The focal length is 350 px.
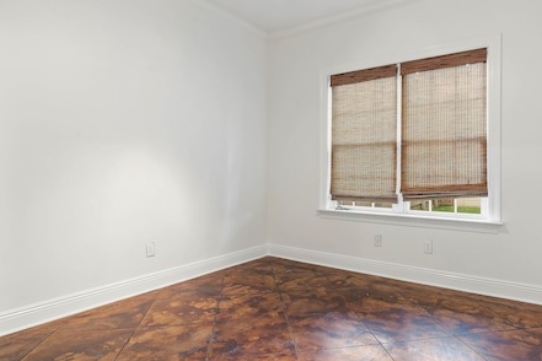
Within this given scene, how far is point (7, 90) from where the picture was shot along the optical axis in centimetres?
247

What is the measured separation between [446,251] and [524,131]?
121cm

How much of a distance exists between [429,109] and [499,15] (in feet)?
3.10

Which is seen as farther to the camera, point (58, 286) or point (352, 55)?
point (352, 55)

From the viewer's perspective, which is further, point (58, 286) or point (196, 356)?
point (58, 286)

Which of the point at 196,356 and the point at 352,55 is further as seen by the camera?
the point at 352,55

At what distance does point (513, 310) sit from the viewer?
98.9 inches

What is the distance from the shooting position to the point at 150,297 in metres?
3.12

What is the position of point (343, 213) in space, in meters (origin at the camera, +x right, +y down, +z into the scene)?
(0.81, 0.36, 3.78)

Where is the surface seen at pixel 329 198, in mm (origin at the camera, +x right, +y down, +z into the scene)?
(693, 205, 3985)

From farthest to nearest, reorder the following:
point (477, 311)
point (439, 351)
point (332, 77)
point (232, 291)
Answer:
point (332, 77) → point (232, 291) → point (477, 311) → point (439, 351)

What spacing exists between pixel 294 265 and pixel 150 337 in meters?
1.89

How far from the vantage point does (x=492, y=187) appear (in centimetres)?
283

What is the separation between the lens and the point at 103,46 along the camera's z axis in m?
2.95

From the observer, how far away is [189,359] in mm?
2065

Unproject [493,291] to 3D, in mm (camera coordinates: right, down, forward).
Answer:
(1898, 948, 2814)

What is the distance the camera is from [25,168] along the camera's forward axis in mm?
2559

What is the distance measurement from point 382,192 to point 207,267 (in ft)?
6.55

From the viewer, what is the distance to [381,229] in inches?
138

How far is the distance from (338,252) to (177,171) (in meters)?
1.90

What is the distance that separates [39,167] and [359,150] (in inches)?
110

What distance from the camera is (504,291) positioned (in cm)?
276

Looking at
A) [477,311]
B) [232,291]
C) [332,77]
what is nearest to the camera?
[477,311]
